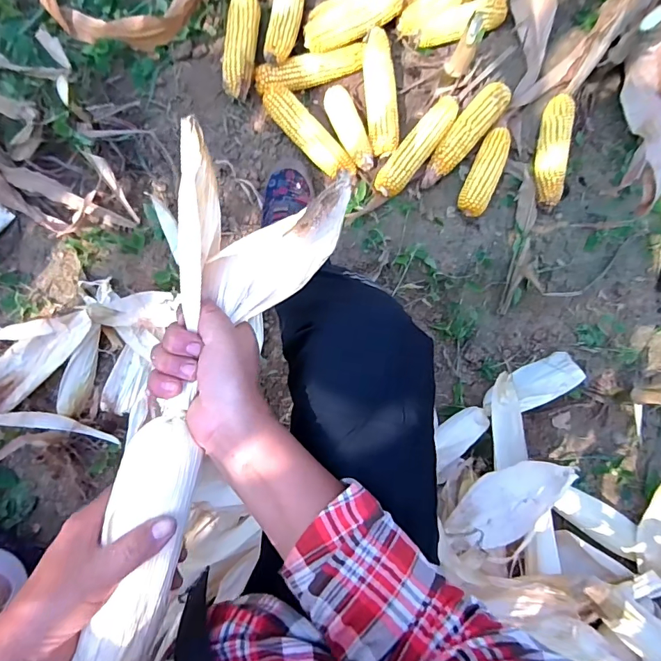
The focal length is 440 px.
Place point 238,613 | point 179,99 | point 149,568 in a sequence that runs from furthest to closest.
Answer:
point 179,99 > point 238,613 > point 149,568

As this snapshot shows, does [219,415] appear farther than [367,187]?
No

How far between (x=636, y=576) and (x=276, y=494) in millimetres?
697

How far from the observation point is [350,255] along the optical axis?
2.612 feet

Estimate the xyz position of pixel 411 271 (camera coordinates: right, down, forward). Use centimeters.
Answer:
(14.7, -10.6, 79.4)

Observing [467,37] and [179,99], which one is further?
[179,99]

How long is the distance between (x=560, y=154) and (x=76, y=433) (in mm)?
952

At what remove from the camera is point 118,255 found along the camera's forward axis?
28.73 inches

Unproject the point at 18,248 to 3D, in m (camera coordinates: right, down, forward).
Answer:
(-0.522, -0.138, 0.733)

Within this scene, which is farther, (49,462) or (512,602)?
(49,462)

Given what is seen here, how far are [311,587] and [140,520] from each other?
12.7 centimetres

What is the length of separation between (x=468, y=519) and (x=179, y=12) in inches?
36.07

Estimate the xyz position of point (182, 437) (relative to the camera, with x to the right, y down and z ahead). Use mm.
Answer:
(-108, 78, 320)

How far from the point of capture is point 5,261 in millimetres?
726

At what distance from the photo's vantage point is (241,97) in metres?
0.764

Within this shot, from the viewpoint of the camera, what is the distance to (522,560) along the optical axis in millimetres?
686

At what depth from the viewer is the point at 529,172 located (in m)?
0.800

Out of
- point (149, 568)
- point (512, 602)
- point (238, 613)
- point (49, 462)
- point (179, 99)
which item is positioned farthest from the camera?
point (179, 99)

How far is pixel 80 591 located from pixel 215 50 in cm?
84.1

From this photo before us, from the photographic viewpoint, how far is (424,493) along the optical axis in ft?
1.211

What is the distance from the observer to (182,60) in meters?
0.775

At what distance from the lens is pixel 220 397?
31.2 cm

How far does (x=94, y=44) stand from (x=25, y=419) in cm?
57.6
